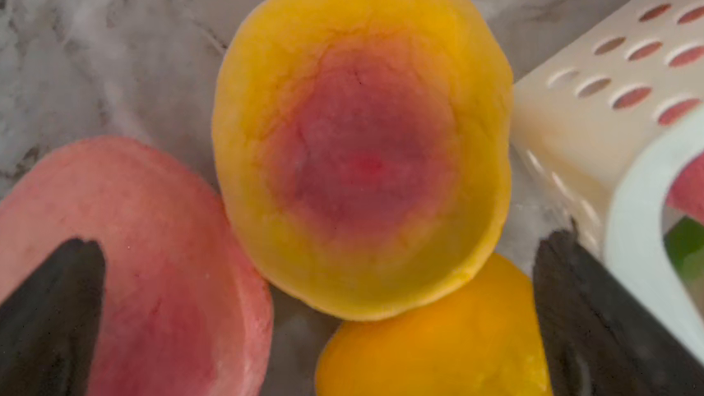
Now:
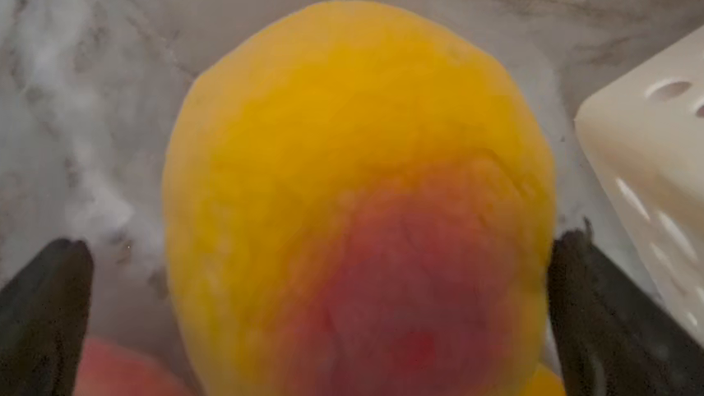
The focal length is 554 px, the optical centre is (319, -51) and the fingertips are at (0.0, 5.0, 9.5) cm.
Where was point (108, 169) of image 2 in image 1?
[134, 109]
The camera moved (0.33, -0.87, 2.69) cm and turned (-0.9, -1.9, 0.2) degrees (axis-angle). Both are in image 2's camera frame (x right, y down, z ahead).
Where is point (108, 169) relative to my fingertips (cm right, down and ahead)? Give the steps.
In image 1: (134, 109)
Lens distortion: small
With the camera's turn undone = (134, 109) rotated by (0.9, 1.9, -0.2) degrees = (155, 99)
Parallax in y = 99 - 169 = -70 px
Pixels from centre = 99 - (-51) = 150 px
Depth = (focal length · move down - pixels from centre · move ahead) / parallax = (554 · (-0.87) - 150 · 2.69) / (-70) = (-481.98 - 403.5) / (-70) = -885.48 / (-70) = 12.6 cm
Right of the camera ≈ -4.8 cm
Down from the camera ≈ 4.7 cm
Offset = (right, down, depth) - fingertips = (-4.8, 4.7, 12.6) - (0.0, 5.0, 9.5) = (-4.8, -0.3, 3.1) cm
Is that point where the fingertips would close? no
